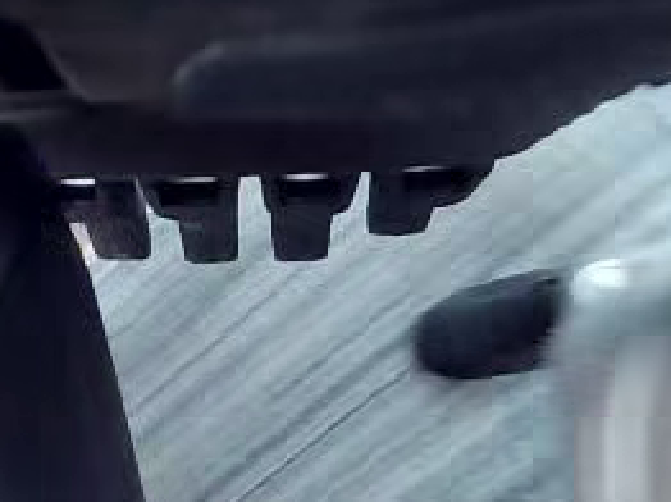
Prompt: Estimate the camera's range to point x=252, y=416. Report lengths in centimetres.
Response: Along the camera's viewing axis, point x=252, y=416 is 61.5cm out.

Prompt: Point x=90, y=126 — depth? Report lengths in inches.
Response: Measured from the camera, point x=90, y=126 is 2.6in away.

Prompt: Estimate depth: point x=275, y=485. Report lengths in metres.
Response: Seen from the camera, point x=275, y=485 lies at a depth of 0.603m.

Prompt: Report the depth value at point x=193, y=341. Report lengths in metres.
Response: The distance from the camera to point x=193, y=341 is 0.633m.

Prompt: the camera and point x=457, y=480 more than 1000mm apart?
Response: no

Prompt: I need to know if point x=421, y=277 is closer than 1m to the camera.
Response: yes

